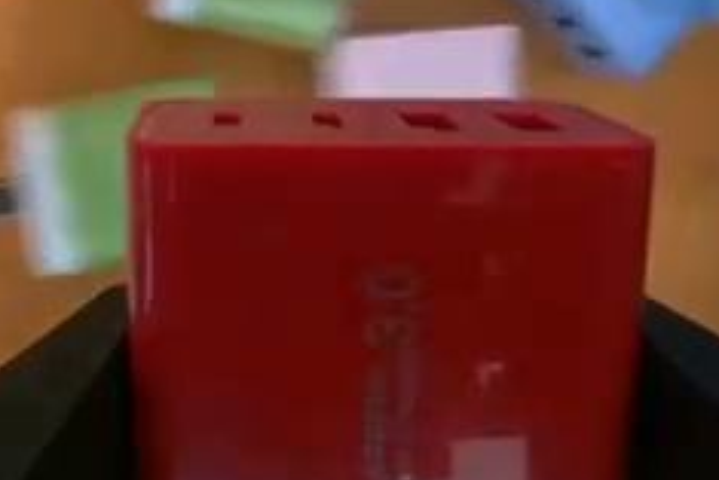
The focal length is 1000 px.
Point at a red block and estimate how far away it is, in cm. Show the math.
Pixel: (393, 243)
Endpoints: (139, 408), (628, 408)
Size in pixels = 628 − 139 = 489 px
True size ≈ 4.2 cm
Depth = focal length × true size ÷ size in pixels = 1000 × 4.2 ÷ 489 = 8.6 cm
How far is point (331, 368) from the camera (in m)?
0.083
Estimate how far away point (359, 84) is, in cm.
19.8
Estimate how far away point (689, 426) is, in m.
0.080
